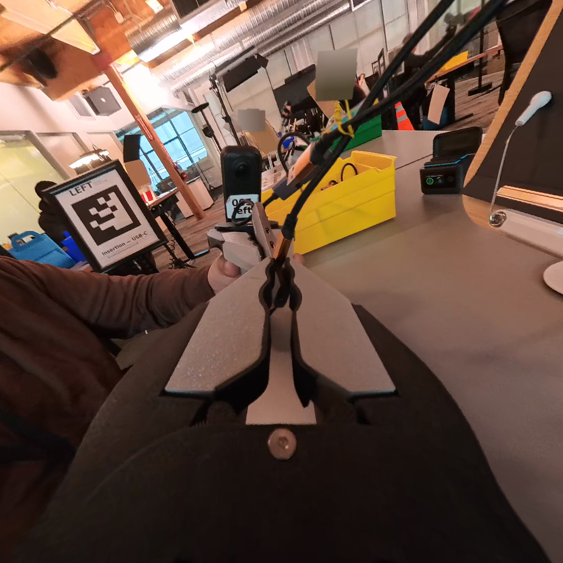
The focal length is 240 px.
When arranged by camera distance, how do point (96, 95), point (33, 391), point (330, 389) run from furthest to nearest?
point (96, 95), point (33, 391), point (330, 389)

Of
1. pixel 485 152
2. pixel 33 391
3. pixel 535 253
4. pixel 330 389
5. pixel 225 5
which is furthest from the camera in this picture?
pixel 225 5

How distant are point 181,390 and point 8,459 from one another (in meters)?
0.366

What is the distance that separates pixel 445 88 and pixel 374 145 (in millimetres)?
3644

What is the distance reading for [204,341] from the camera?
7.8 cm

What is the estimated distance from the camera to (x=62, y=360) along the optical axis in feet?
1.116

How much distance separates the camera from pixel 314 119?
3.534 meters

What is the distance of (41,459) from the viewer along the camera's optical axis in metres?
0.274

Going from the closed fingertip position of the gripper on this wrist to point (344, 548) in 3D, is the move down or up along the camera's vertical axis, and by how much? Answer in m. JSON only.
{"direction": "down", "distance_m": 0.057}

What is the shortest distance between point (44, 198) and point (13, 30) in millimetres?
4638

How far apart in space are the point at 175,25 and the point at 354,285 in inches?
196.02

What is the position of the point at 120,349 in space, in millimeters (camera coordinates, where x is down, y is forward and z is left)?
(169, 583, 397)

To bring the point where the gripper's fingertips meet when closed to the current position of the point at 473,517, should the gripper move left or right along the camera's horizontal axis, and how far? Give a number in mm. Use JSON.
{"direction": "right", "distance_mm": 33}

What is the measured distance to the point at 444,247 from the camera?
322 mm

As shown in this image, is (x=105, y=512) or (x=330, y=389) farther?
(x=330, y=389)

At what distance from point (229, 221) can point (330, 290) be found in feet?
0.757

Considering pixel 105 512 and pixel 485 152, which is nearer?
pixel 105 512

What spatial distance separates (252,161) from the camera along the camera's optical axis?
0.856ft

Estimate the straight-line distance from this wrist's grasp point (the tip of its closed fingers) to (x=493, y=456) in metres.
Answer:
0.184

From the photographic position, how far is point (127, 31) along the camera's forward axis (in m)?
3.362

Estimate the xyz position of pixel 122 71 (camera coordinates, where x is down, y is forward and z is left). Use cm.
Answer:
(-396.2, 446.6, 301.3)

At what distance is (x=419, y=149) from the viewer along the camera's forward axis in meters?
0.699

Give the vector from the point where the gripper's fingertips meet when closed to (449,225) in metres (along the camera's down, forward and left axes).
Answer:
(-0.069, 0.204, -0.255)

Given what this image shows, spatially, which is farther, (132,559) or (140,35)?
(140,35)

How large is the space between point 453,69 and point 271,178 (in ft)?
11.848

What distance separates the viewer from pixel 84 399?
13.19 inches

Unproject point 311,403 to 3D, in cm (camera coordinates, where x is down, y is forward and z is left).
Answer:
(11.5, 22.3, -2.8)
